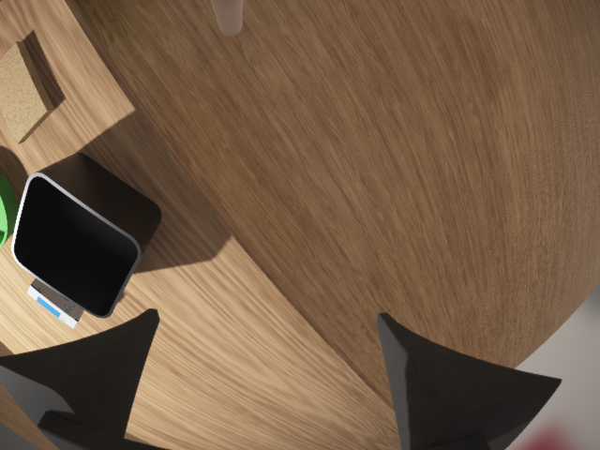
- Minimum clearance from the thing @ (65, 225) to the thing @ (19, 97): 56 millimeters
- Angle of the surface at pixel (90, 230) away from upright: 90°
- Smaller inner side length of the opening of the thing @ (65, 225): 110 millimeters
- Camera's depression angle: 63°
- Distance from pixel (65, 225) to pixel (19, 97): 163 millimeters
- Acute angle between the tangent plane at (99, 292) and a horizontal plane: 90°
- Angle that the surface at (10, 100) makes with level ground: 0°
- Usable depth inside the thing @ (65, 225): 78 millimeters
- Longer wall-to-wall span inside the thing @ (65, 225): 128 millimeters
